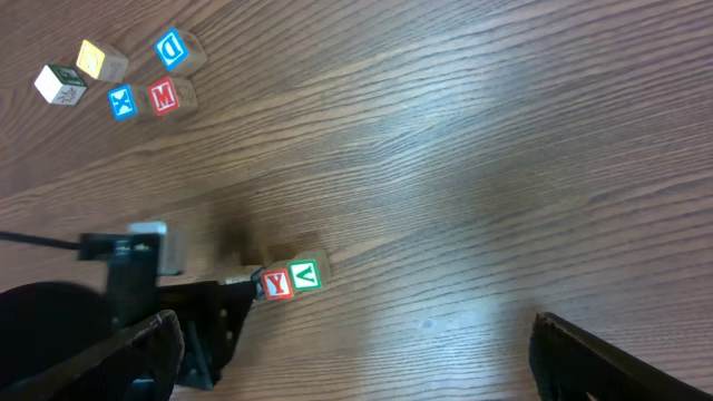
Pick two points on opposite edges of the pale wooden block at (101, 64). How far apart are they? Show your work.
Physical size ≈ 3.6 cm
Edges: (97, 79), (107, 46)
Size in pixels = sqrt((107 - 97)^2 + (79 - 46)^2) = 34 px
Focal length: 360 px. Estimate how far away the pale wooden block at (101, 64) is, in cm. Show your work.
Distance = focal length * physical size / size in pixels = 360 * 3.6 / 34 = 38.1 cm
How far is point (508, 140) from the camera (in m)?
0.30
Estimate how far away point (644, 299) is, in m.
0.30
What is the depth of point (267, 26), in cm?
34.2
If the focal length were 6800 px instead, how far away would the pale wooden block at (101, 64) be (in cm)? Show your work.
Distance = focal length * physical size / size in pixels = 6800 * 3.6 / 34 = 720.0 cm
